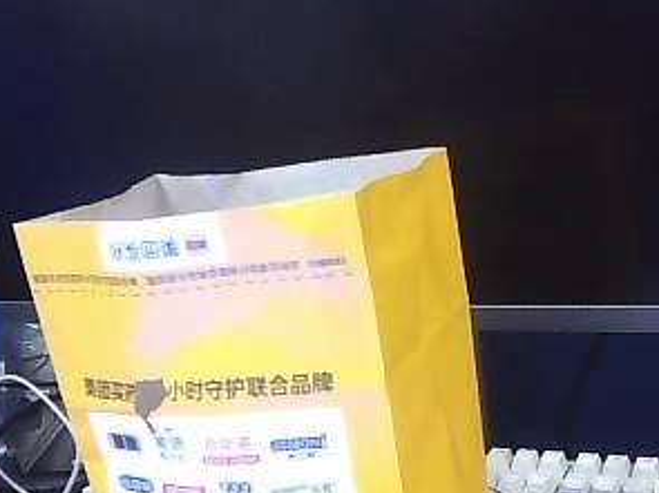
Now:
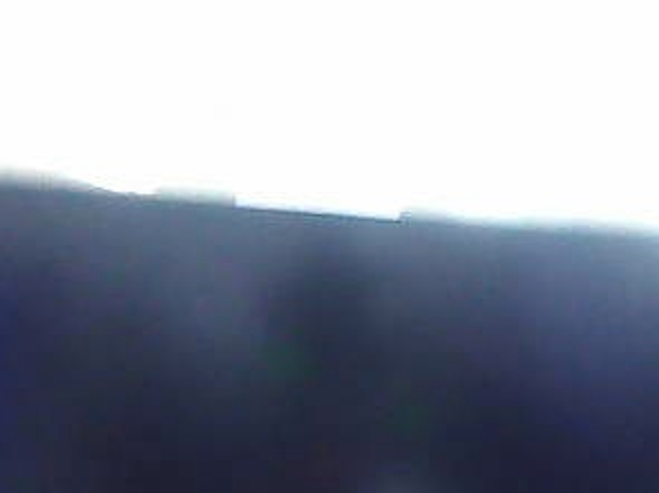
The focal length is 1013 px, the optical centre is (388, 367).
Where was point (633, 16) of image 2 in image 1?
out of view
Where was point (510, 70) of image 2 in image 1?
out of view
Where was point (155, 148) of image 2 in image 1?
out of view
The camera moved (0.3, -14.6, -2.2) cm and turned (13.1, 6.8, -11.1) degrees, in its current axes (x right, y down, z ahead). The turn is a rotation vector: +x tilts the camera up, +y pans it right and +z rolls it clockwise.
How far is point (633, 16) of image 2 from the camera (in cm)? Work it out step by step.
Match in image 1: out of view, so can't triangulate
Estimated depth ≈ 307.0 cm
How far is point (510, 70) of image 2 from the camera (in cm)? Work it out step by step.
Match in image 1: out of view, so can't triangulate
Estimated depth ≈ 319.9 cm
